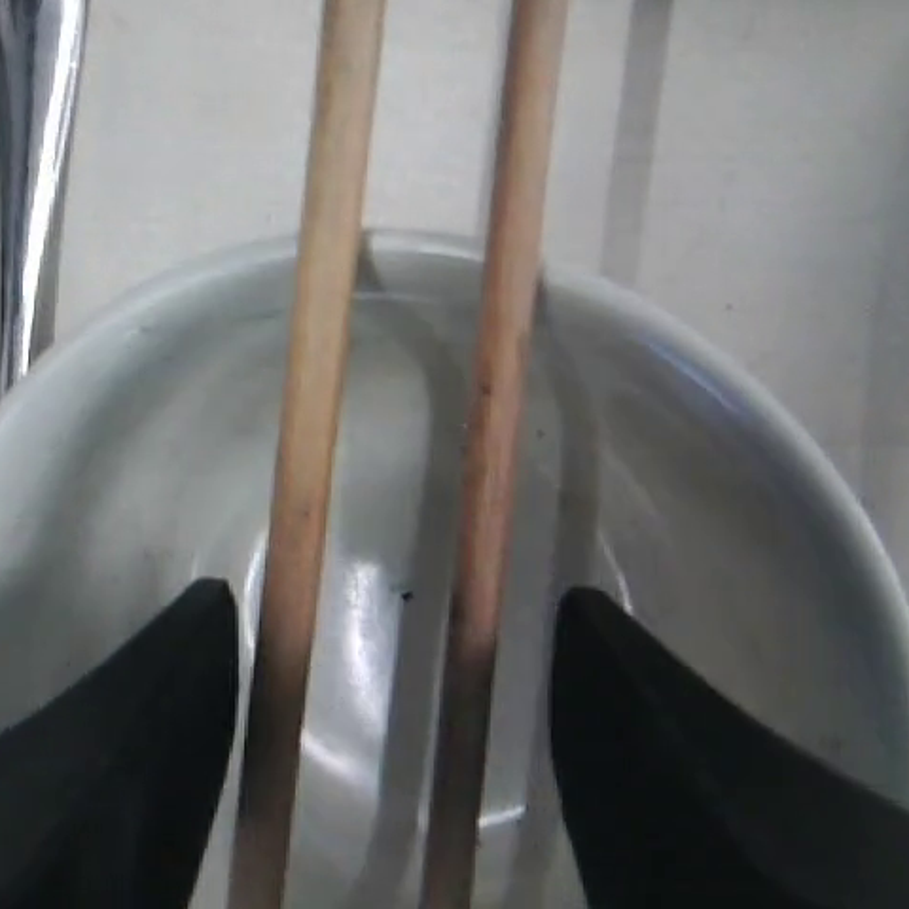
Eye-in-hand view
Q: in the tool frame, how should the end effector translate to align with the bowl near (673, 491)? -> Right: 44 mm, up: 14 mm
